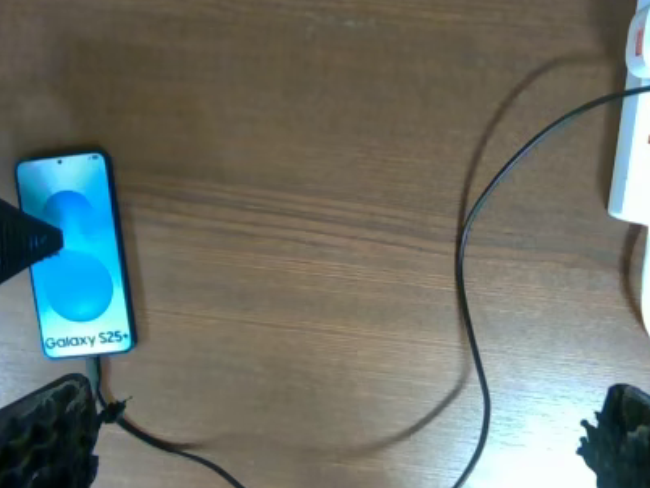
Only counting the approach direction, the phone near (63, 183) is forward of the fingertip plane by 30.4 centimeters.
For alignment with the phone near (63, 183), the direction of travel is left.
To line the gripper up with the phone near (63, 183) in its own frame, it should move 22.5 centimeters to the left and 7.5 centimeters down.
